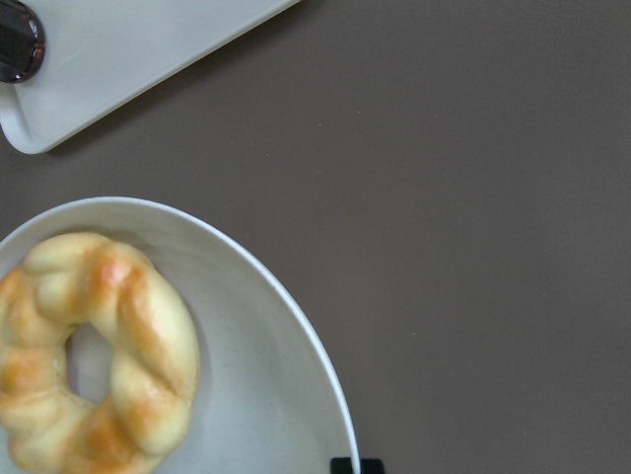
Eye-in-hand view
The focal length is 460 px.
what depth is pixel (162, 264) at about 19.1 centimetres
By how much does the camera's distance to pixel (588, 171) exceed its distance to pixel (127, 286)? about 7.3 centimetres
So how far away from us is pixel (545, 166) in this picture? about 25.4 centimetres
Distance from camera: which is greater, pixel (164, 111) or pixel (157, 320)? pixel (164, 111)
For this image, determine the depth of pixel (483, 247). about 27.0 centimetres
